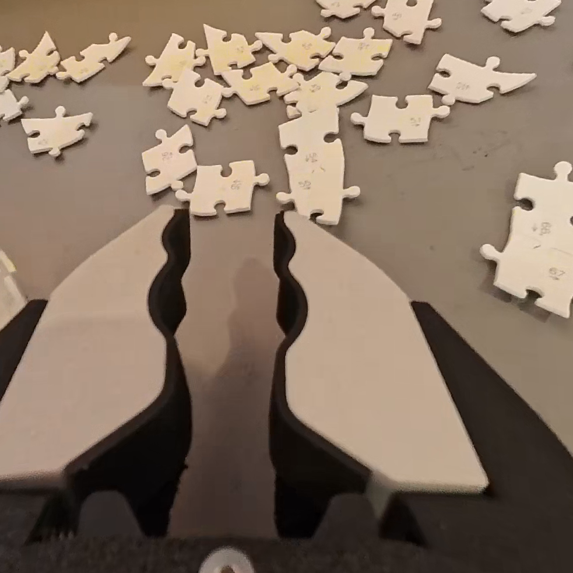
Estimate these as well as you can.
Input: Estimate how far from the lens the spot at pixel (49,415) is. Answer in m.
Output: 0.07 m.
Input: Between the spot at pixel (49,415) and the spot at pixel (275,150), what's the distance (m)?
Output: 0.17 m.
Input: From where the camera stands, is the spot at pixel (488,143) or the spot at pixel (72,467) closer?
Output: The spot at pixel (72,467).
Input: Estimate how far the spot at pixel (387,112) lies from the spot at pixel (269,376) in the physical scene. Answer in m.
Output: 0.13 m.
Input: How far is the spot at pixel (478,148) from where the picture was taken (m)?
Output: 0.21 m.
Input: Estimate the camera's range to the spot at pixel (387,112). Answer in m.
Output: 0.22 m.
